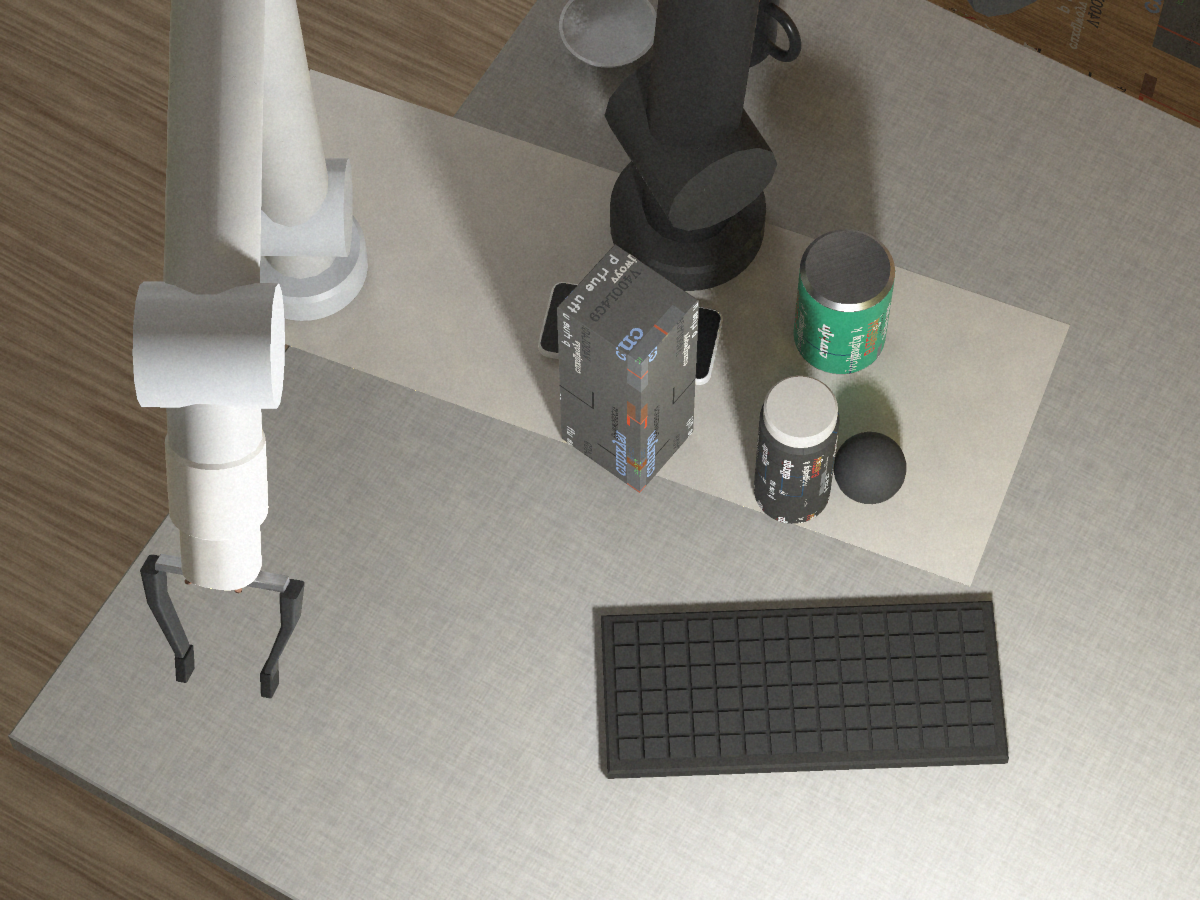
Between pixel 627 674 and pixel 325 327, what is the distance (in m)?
0.395

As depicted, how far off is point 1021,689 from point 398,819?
0.483 m

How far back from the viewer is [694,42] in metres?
2.331

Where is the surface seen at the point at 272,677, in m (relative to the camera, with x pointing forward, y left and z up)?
(2.122, 0.218, -0.151)

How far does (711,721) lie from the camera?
2.403 meters

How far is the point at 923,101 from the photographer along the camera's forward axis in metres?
2.674

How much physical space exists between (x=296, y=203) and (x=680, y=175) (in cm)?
29.5

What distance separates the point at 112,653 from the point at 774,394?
545mm

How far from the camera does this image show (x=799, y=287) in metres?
2.490

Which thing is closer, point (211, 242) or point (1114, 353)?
point (211, 242)

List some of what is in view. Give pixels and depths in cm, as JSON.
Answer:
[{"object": "can", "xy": [843, 301], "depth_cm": 246.0}, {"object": "ball", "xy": [870, 467], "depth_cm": 245.8}]

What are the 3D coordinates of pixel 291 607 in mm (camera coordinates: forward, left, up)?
(2077, 201, -102)

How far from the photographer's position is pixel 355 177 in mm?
2643

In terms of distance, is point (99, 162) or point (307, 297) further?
point (99, 162)

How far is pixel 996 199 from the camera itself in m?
2.630

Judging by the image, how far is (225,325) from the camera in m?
1.944

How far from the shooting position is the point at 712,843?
2377 mm

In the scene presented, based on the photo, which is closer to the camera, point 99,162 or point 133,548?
point 133,548
